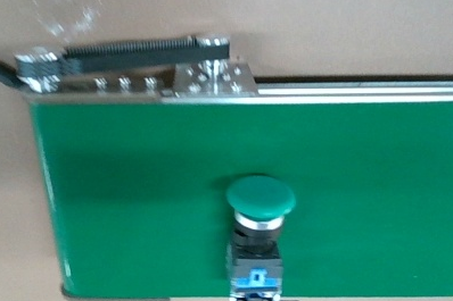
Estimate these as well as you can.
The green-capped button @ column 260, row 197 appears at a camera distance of 10 in.
